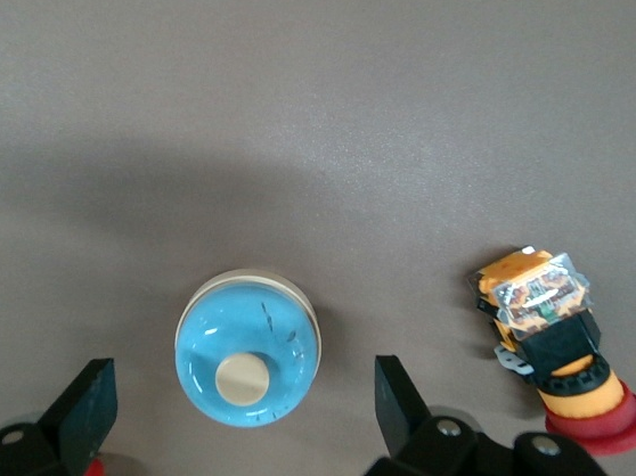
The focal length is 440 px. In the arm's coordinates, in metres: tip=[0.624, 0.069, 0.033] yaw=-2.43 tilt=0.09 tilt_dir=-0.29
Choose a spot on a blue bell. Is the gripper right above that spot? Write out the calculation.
Blue bell: pixel (246, 347)
Spot straight below the gripper: (244, 364)
Gap right in the image ≈ 0.001 m
Gap up in the image ≈ 0.006 m
Image right, in the arm's axes = (cos(yaw), sin(yaw)) = (cos(-2.43), sin(-2.43)) = (-0.757, -0.653)
Image up, in the arm's axes = (-sin(yaw), cos(yaw)) = (0.653, -0.757)
Move = gap right × image right + gap up × image up = 0.001 × (-0.757, -0.653) + 0.006 × (0.653, -0.757) = (0.003, -0.005) m
Goal = tip + move = (0.624, 0.069) + (0.003, -0.005) = (0.627, 0.064) m
Length of the move = √(0.003² + (-0.005)²) = 0.006 m
Lined up (within 0.02 m)? 0.006 < 0.02, so yes
